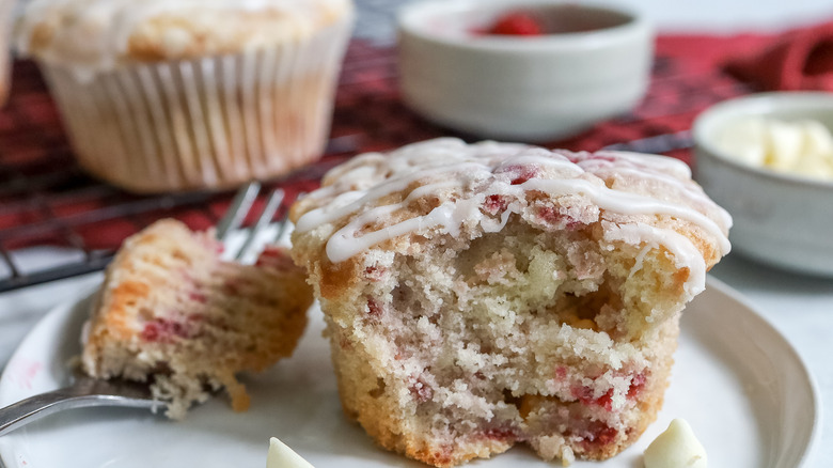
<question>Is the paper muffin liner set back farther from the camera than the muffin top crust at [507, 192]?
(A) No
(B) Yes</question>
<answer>(B) Yes</answer>
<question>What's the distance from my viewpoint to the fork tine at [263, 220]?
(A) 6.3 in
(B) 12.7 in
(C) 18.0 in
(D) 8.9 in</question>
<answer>(D) 8.9 in</answer>
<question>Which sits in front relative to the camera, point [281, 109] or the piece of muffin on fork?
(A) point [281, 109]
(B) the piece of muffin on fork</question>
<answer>(B) the piece of muffin on fork</answer>
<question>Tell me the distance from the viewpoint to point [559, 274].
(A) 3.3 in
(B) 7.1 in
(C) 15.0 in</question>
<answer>(B) 7.1 in</answer>
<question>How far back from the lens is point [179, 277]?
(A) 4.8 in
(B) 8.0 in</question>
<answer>(B) 8.0 in</answer>
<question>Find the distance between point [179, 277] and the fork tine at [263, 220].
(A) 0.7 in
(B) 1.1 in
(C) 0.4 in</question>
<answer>(B) 1.1 in</answer>
